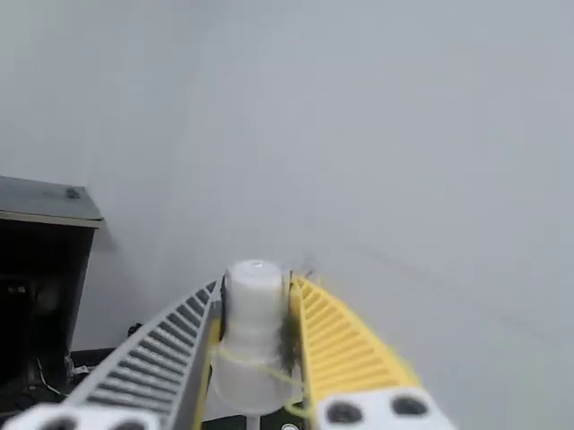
the depth at the point at [122, 309] (metres)? Just the number.
=> 1.579
Find which of the point at [501, 329] and the point at [289, 58] lies farther from the camera.
=> point at [289, 58]
Who is nearer to the camera, the point at [213, 89] or the point at [564, 327]?
=> point at [564, 327]
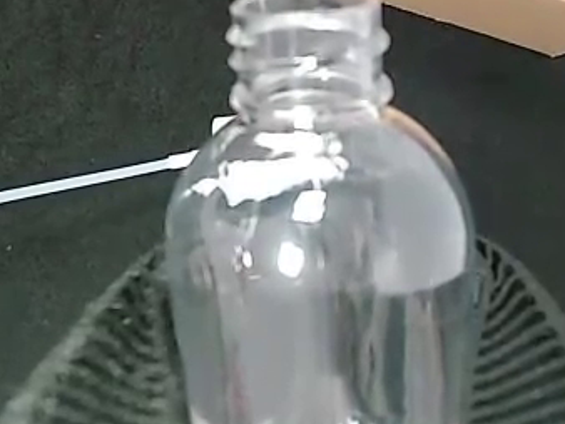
the depth at the point at [495, 301] (metres)? Just the number.
=> 0.108
Find which of the point at [32, 419] and the point at [512, 94] lies farther from the camera.
=> point at [512, 94]
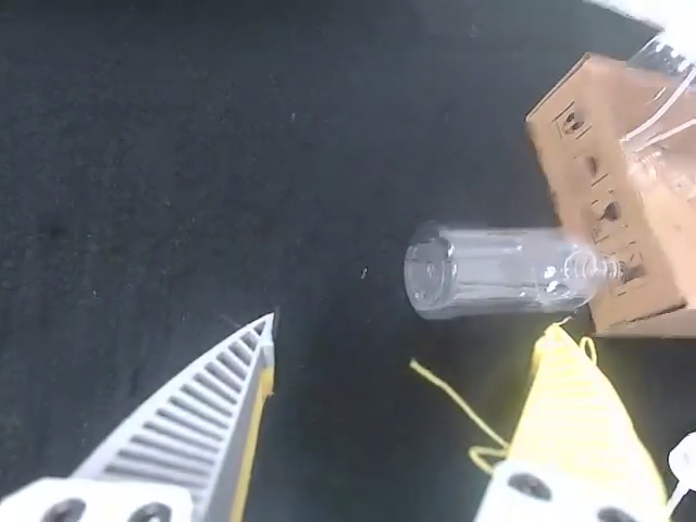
the depth at the point at [122, 272] (metres)? Just the number.
=> 0.205
Find which of the point at [651, 16] and the point at [362, 41] lies farther from the camera.
=> point at [651, 16]
